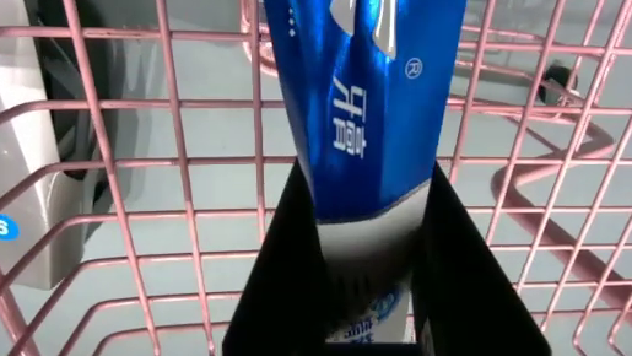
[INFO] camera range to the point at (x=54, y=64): 0.527 m
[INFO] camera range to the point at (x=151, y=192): 0.841 m
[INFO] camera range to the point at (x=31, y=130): 0.551 m
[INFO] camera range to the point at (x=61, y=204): 0.622 m
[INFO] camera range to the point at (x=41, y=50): 0.517 m
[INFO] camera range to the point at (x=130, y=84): 0.744 m
